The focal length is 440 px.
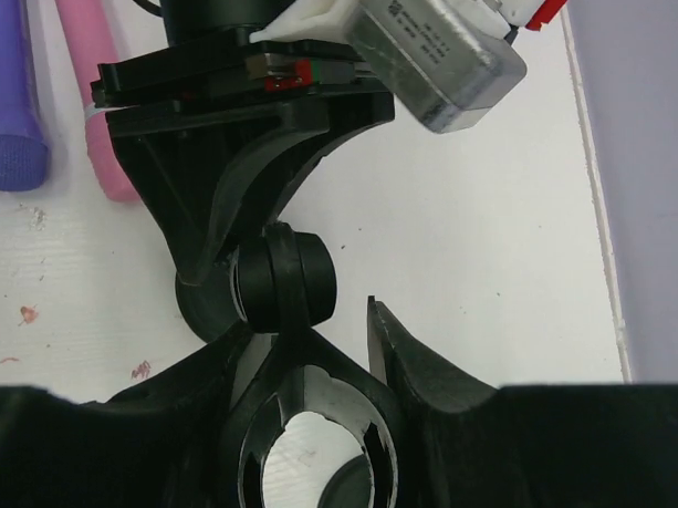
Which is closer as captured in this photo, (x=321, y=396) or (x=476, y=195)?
(x=321, y=396)

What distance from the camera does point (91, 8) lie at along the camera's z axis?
1.091 feet

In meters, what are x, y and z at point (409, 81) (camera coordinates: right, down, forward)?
(0.018, -0.044, 0.111)

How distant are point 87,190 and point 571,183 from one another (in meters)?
0.47

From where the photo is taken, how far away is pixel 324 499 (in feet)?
1.18

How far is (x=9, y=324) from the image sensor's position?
31.9 cm

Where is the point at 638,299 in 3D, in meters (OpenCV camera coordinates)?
(0.324, 0.049, 0.464)

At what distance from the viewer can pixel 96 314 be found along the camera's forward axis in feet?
1.10

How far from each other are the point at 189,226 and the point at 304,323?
0.12 metres

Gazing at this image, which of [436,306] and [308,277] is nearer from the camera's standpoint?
[308,277]

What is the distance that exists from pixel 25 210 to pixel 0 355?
0.11 metres

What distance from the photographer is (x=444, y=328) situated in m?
0.41

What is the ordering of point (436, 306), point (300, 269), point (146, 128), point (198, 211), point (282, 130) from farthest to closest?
point (436, 306)
point (198, 211)
point (146, 128)
point (282, 130)
point (300, 269)

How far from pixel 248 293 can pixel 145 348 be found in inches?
11.31

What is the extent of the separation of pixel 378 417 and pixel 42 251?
1.113ft

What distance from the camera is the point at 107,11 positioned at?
361 mm

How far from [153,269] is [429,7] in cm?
30.9

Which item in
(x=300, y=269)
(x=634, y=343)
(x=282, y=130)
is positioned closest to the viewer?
(x=300, y=269)

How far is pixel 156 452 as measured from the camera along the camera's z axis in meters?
0.05

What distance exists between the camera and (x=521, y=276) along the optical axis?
441 mm

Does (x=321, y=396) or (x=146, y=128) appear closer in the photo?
(x=321, y=396)

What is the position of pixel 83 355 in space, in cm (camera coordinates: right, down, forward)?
(-19.6, 7.8, 33.0)

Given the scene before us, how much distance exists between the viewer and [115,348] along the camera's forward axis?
33.6 centimetres
